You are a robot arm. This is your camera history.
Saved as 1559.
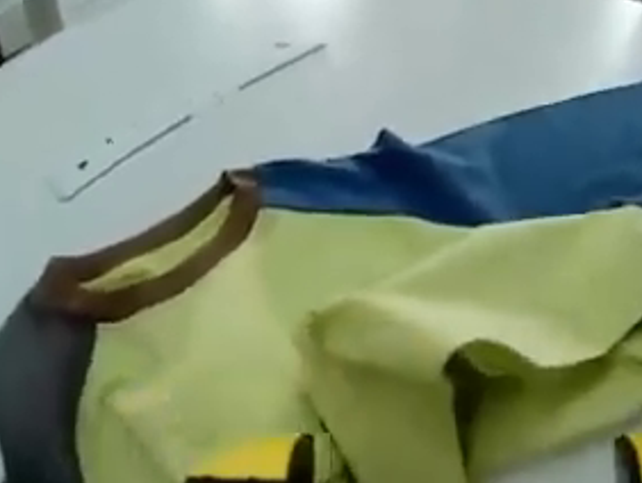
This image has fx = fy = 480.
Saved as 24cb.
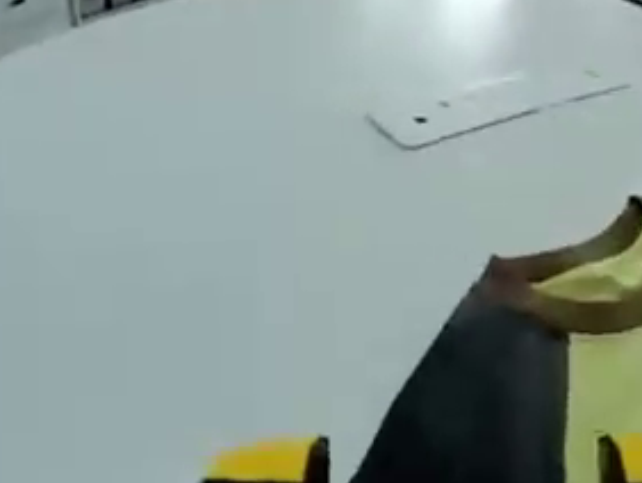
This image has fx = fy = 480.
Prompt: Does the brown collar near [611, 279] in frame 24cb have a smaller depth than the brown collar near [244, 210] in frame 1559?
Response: yep

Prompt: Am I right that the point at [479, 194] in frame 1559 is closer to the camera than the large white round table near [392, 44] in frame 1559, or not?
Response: yep

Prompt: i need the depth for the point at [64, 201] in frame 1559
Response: 337 millimeters

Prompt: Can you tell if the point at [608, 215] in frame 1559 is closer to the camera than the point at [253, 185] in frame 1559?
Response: yep

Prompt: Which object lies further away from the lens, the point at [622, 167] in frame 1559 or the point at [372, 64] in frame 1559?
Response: the point at [372, 64] in frame 1559

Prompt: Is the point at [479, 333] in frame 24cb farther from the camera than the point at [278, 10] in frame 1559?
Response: nope

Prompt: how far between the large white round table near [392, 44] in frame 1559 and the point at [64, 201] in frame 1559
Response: 335 millimeters

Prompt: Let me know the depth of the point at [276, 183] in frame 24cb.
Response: 296 millimeters

